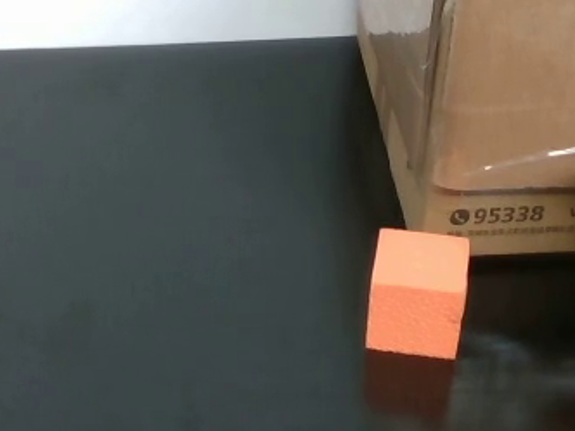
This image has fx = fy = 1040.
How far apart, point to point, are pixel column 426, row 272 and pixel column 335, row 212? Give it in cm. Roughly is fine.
10 centimeters
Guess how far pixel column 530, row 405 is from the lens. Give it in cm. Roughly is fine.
41 centimeters
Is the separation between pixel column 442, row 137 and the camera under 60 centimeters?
Yes
